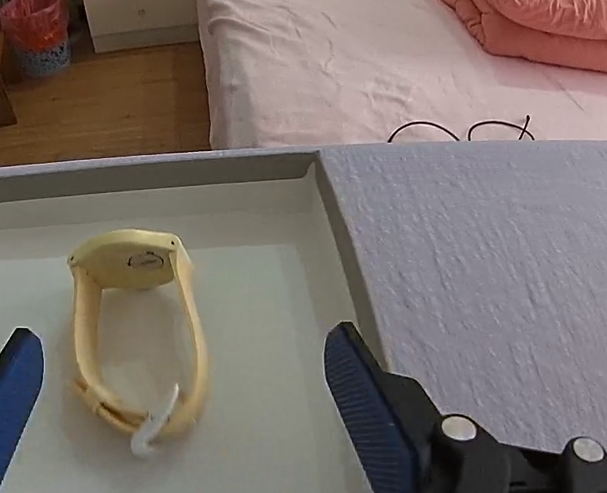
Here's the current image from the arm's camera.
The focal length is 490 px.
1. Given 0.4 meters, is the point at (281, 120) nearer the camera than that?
No.
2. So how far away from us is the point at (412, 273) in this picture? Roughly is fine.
0.22 meters.
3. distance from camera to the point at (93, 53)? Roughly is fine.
1.66 meters.
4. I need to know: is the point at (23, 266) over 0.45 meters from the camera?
No.
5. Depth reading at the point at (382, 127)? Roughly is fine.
0.78 meters.
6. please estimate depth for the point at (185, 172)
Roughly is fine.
0.22 meters.
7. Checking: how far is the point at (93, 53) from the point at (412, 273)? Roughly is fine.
1.83 meters.
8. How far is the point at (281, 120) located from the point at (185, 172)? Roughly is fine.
0.58 meters.
